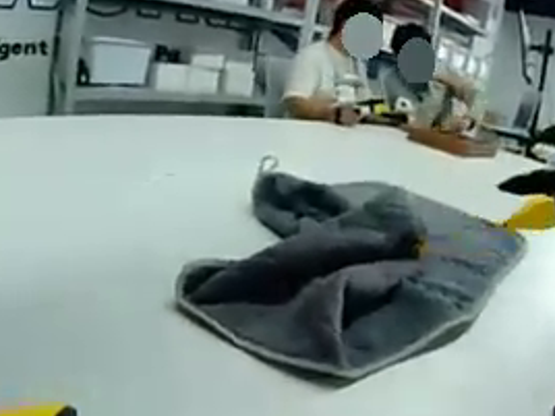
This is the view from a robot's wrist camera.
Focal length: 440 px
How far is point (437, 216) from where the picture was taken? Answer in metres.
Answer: 0.659 m.
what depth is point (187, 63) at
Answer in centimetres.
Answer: 292.8 cm from the camera.
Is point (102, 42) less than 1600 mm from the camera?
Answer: no
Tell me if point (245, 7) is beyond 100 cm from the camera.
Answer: yes
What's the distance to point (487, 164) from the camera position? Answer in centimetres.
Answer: I'd say 139.0 cm.
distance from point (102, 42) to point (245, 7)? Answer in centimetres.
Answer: About 86.2 cm, straight-line.
